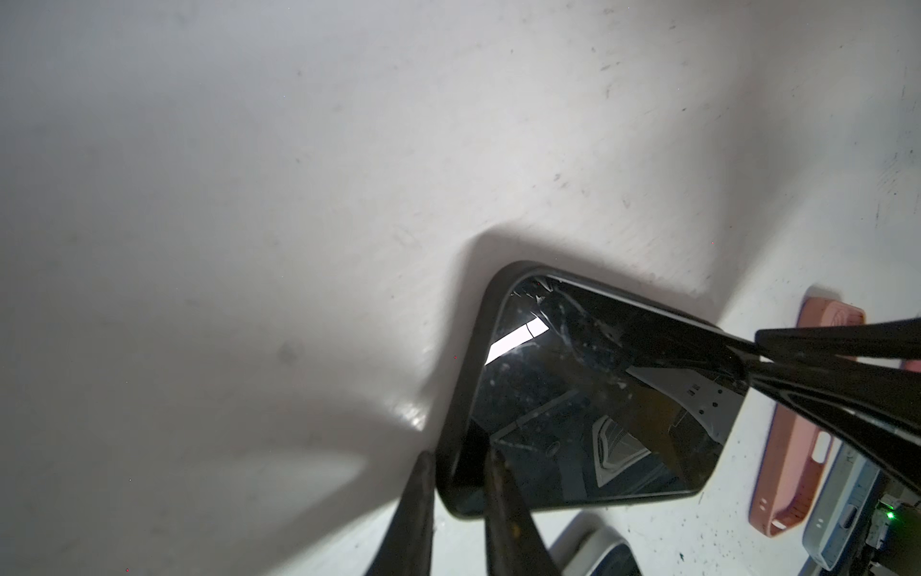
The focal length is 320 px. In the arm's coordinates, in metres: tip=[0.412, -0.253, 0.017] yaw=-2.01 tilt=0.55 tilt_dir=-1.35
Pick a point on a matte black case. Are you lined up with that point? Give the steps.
Matte black case: at (523, 269)
Going straight down, the gripper lands at: (455, 467)
Error right in the image: about 0.017 m
Error up in the image: about 0.055 m
Image right, in the arm's axes = (cos(yaw), sin(yaw)) = (cos(-2.01), sin(-2.01)) = (-0.425, -0.905)
Image up, in the arm's axes = (-sin(yaw), cos(yaw)) = (0.905, -0.425)
Move = error right * image right + error up * image up = 0.017 * (-0.425, -0.905) + 0.055 * (0.905, -0.425) = (0.043, -0.039) m
New position = tip + move = (0.412, -0.253) + (0.043, -0.039) = (0.455, -0.292) m
Distance to move = sqrt(0.043^2 + (-0.039)^2) = 0.058 m
Lined up (within 0.02 m)? 0.058 >= 0.02, so no
